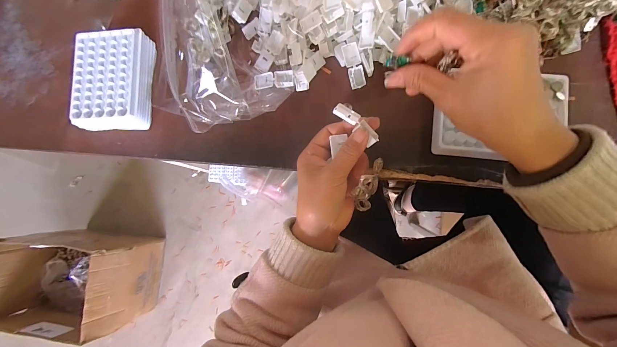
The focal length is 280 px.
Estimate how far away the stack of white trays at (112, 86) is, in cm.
38.2
